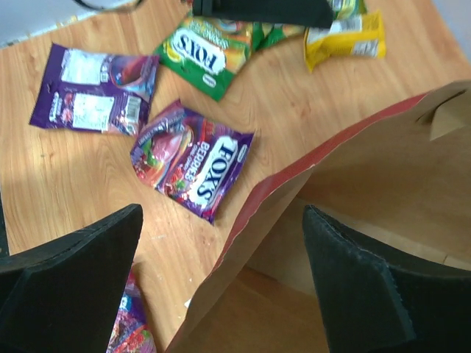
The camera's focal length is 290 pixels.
Operator: Which side of the purple packet at <96, 92> do I nudge, right or left, so it ends up farther from the middle of the image?
[1] left [2] right
Robot: [2] right
Operator: Someone behind the camera has a finger on the small yellow packet at <357, 34>. Should I tell them to slide it left or right to reach the purple packet at <96, 92>?
[1] right [2] left
Robot: [2] left
